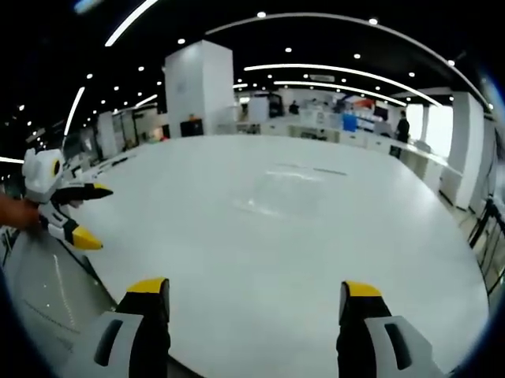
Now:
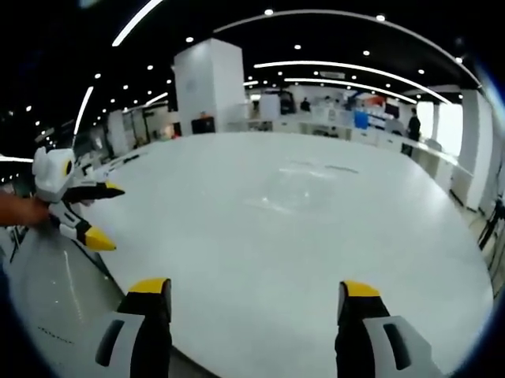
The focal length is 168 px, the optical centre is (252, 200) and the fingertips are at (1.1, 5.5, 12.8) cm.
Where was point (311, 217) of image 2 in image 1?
[300, 219]
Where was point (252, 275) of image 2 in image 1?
[242, 277]
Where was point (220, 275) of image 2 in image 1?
[211, 276]
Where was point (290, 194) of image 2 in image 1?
[279, 197]
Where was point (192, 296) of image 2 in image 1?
[186, 297]
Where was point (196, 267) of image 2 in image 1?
[186, 268]
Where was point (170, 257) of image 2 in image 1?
[159, 258]
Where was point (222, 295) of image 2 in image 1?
[214, 297]
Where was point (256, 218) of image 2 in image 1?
[244, 221]
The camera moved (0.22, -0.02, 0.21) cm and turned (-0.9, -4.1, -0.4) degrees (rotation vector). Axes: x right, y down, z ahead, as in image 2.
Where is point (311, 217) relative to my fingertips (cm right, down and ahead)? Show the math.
In image 1: (300, 219)
Lens distortion: small
Without the rotation = (300, 219) rotated by (0.9, 4.1, 0.4) degrees = (313, 217)
Shift in x = 313 - 311 = 2 px, too small to triangulate
Estimated depth ≈ 29.2 cm
Right of the camera ≈ 10.7 cm
Down from the camera ≈ 3.1 cm
Offset = (right, down, depth) - fingertips = (10.7, 3.1, 29.2) - (1.1, 5.5, 12.8) = (9.6, -2.4, 16.4) cm
Would closing now pinch that exact spot? no
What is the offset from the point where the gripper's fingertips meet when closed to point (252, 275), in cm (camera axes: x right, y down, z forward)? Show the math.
In image 1: (242, 277)
Lens distortion: small
Without the rotation = (242, 277) rotated by (0.9, 4.1, 0.4) degrees = (254, 274)
Shift in x = 254 - 252 = 2 px, too small to triangulate
Estimated depth ≈ 19.8 cm
Right of the camera ≈ -0.1 cm
Down from the camera ≈ 9.5 cm
Offset = (right, down, depth) - fingertips = (-0.1, 9.5, 19.8) - (1.1, 5.5, 12.8) = (-1.2, 4.0, 7.0) cm
Would closing now pinch that exact spot? no
